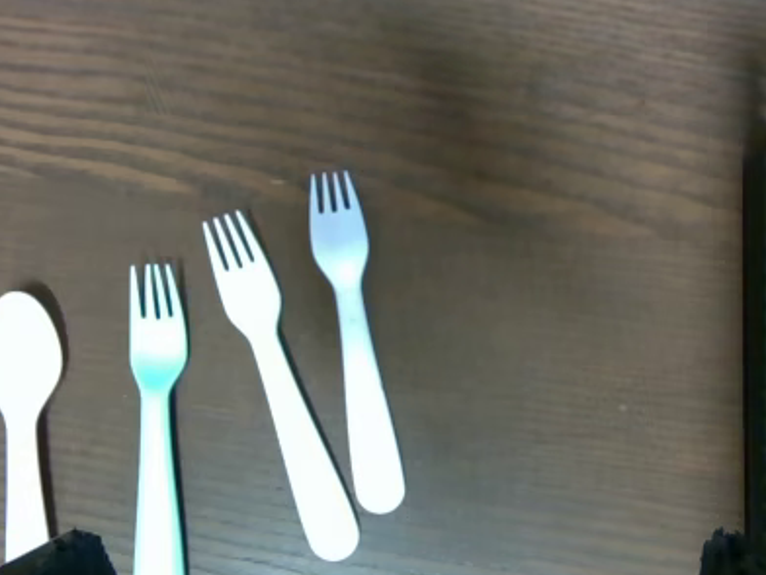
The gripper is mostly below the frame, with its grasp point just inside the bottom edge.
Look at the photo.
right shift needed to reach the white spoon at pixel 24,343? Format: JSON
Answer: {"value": false}
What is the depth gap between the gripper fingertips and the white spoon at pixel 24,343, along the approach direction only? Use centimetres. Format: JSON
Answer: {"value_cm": 18.3}
